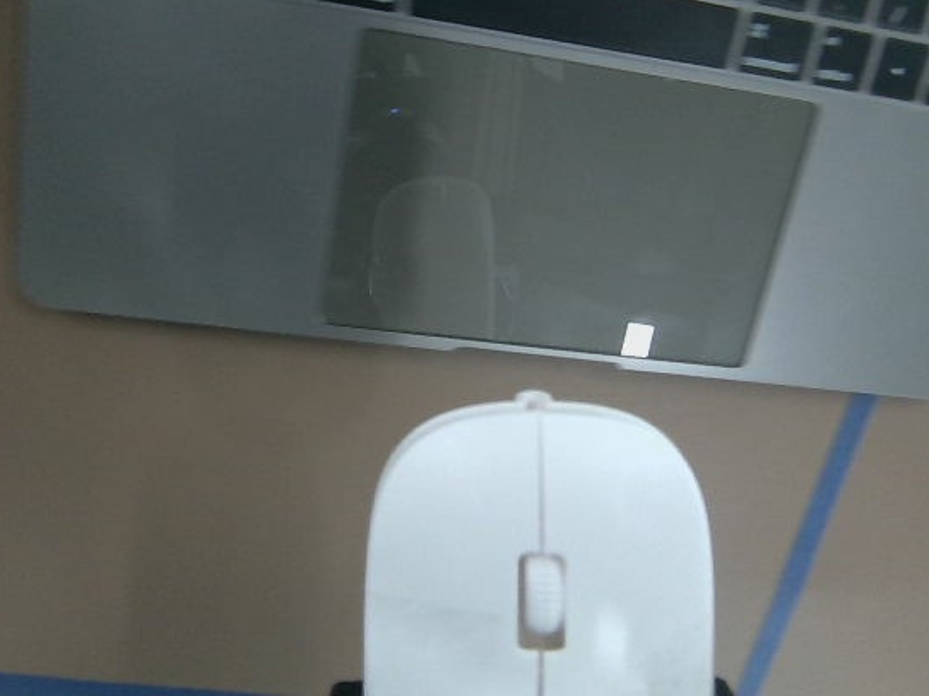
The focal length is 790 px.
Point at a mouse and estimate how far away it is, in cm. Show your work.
Position in the image: (541, 560)
Endpoints: (368, 542), (709, 542)
Span in the image = 709 − 368 = 341 px
Real span ≈ 5.3 cm
Distance from the camera = focal length × real span ÷ span in the image = 790 × 5.3 ÷ 341 = 12.3 cm
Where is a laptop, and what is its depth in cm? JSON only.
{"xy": [662, 123], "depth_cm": 23.4}
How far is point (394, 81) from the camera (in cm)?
22.1
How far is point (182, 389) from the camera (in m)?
0.24
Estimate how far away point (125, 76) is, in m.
0.21
